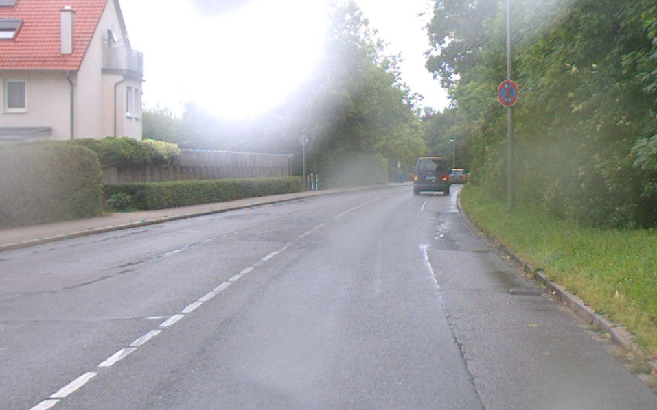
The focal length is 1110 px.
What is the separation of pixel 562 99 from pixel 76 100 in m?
33.9

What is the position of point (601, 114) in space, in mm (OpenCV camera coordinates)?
(4519, -1430, 18053)

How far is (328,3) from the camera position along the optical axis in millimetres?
75420

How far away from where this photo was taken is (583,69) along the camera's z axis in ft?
65.0

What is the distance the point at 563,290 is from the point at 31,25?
43483mm

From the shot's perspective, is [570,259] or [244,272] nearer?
[570,259]

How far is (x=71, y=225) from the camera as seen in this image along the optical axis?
94.3ft

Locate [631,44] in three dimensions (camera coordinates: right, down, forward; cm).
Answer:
(507, -256, 1820)

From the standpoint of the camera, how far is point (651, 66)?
55.9ft

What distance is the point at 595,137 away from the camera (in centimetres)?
1813

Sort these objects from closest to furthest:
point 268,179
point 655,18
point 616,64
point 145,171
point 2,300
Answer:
1. point 2,300
2. point 655,18
3. point 616,64
4. point 145,171
5. point 268,179

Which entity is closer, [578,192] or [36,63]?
[578,192]

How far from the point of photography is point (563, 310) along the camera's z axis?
37.3 ft

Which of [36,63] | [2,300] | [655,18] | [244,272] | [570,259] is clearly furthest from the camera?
[36,63]

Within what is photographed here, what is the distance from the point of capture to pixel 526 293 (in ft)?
41.4

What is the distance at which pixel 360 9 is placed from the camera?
73816mm

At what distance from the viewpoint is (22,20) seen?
52.5 metres

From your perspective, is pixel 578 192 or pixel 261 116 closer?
pixel 578 192

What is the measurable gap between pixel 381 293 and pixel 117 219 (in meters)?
19.7

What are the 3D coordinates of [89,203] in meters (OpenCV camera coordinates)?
(-6.75, -0.07, 32.07)

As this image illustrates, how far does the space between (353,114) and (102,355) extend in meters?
66.5

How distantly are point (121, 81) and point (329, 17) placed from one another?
22.8 metres

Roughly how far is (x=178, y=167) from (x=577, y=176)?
2660cm
